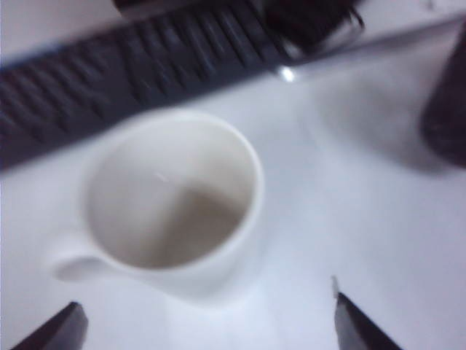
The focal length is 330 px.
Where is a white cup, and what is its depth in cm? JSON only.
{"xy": [173, 189], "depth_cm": 21.7}
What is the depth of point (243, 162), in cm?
16.4
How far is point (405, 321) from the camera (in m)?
0.223
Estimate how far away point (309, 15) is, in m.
0.335
